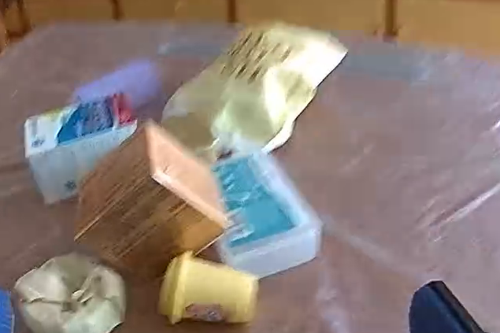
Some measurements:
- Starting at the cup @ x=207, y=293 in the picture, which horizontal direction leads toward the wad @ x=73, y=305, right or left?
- left
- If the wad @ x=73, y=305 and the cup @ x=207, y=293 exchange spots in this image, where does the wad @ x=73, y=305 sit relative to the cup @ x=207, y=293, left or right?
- right
